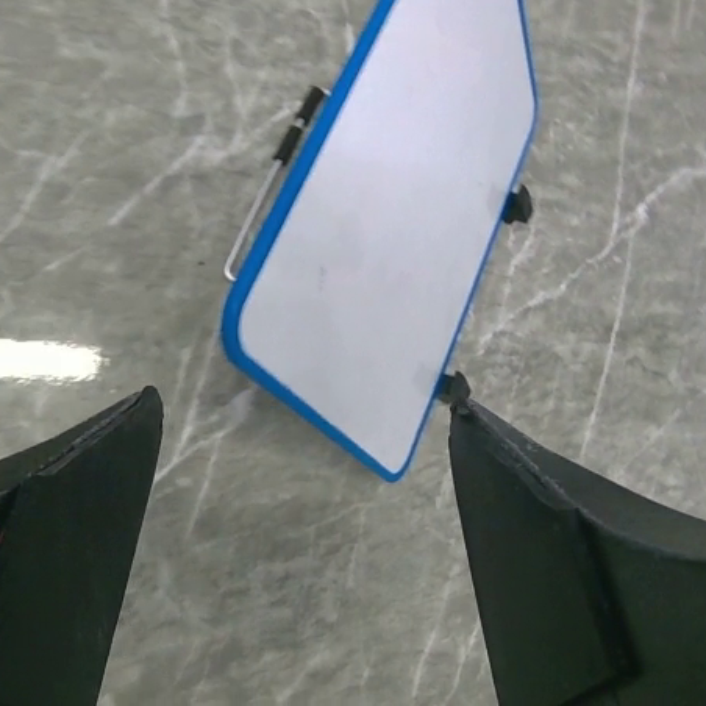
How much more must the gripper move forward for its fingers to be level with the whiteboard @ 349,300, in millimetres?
~108 millimetres

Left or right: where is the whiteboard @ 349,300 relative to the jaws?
Right

